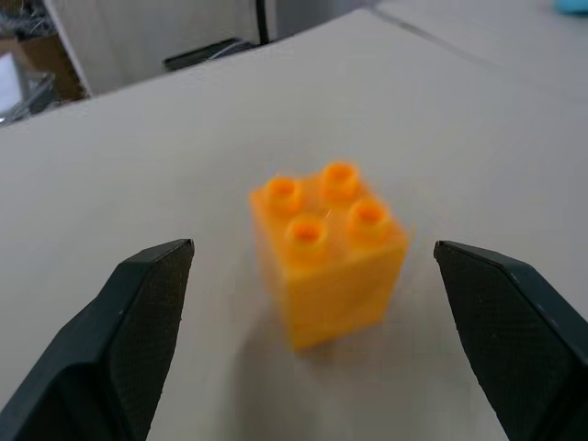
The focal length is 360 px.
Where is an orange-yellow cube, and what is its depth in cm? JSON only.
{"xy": [333, 245], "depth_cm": 9.2}
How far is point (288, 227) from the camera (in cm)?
9.2
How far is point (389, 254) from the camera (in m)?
0.090
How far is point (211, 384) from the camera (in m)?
0.100
